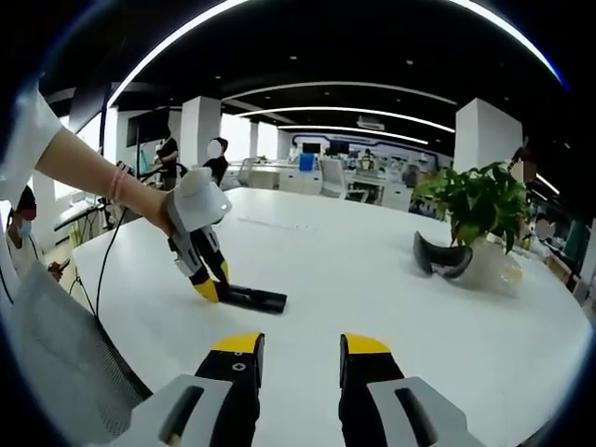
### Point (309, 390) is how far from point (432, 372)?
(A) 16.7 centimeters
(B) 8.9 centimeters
(A) 16.7 centimeters

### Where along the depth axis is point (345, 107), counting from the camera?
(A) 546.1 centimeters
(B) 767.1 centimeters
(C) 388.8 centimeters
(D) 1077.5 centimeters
(C) 388.8 centimeters

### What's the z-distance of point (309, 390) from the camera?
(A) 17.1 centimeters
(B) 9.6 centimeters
(A) 17.1 centimeters

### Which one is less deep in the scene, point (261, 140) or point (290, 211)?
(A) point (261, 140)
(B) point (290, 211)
(B) point (290, 211)

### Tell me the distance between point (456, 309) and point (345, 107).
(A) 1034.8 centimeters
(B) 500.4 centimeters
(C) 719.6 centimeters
(B) 500.4 centimeters

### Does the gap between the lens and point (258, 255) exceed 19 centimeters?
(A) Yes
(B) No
(A) Yes

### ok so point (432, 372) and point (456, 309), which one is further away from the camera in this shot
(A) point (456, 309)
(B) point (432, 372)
(A) point (456, 309)

